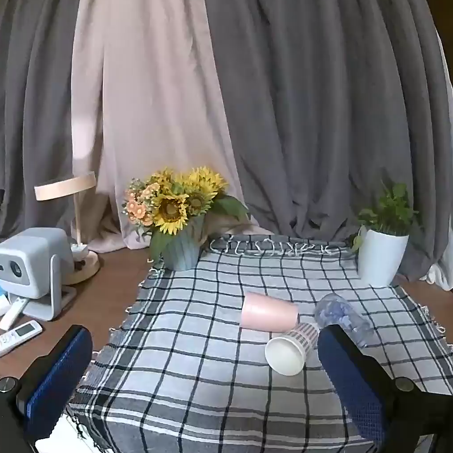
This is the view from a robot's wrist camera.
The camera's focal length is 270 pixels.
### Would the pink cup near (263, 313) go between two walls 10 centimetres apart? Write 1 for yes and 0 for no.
1

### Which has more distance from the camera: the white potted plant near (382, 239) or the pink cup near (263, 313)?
the white potted plant

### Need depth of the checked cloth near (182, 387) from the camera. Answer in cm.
about 39.5 centimetres

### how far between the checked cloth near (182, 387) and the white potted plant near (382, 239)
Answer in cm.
about 55.7 centimetres

